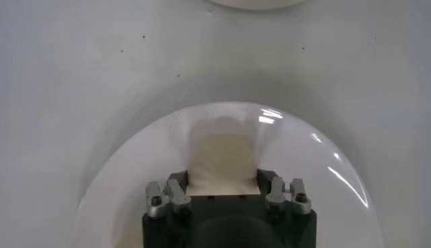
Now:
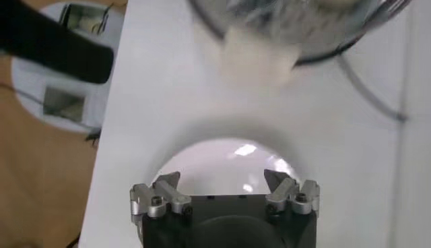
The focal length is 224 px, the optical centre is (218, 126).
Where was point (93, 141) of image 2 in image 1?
hidden
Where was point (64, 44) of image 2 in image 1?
out of view
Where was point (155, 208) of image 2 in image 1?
on the gripper
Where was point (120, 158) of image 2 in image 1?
[34, 156]
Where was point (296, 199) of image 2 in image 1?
on the gripper
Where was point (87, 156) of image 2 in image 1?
hidden
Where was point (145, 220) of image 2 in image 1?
on the gripper
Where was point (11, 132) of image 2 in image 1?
out of view
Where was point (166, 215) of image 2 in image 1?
on the gripper
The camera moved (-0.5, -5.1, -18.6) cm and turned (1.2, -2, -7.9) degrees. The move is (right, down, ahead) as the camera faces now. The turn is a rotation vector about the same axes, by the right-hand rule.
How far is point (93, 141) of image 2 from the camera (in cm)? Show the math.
Match in image 1: hidden, so can't triangulate
Estimated depth: about 116.0 cm
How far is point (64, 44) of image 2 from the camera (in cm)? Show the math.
Match in image 1: out of view, so can't triangulate
Estimated depth: about 79.3 cm
